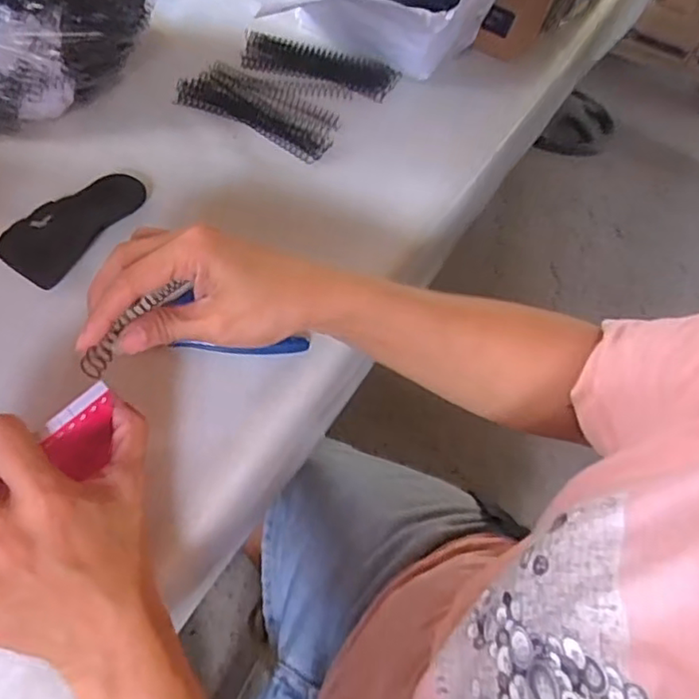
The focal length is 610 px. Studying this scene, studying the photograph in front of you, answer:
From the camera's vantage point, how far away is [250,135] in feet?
1.736

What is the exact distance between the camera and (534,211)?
1.676 metres

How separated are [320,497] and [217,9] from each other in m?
0.544

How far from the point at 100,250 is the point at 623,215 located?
5.445 feet

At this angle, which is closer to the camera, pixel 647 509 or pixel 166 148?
pixel 647 509

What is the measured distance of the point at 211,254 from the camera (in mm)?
297

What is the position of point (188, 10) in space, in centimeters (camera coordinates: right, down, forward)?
(-18.5, -39.1, 63.8)

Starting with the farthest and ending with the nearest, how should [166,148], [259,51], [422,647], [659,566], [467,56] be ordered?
[467,56], [259,51], [166,148], [422,647], [659,566]

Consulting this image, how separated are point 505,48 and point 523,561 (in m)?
0.557

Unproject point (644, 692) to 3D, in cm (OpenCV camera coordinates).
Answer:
(9.4, 11.3, 25.4)

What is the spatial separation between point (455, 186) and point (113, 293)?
1.189ft

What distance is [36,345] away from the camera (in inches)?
14.85

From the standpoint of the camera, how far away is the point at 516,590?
313 millimetres

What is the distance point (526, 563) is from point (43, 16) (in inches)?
18.93

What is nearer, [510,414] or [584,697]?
[584,697]

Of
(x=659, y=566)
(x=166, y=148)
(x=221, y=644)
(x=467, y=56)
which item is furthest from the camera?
(x=221, y=644)

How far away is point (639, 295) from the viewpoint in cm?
185.4

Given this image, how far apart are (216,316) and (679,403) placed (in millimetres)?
214

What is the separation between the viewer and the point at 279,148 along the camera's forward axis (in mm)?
529

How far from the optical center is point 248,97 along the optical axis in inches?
21.90

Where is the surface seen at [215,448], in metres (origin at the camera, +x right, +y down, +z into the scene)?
(-0.084, 0.057, 0.371)

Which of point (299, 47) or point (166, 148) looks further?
point (299, 47)

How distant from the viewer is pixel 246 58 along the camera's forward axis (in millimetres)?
588
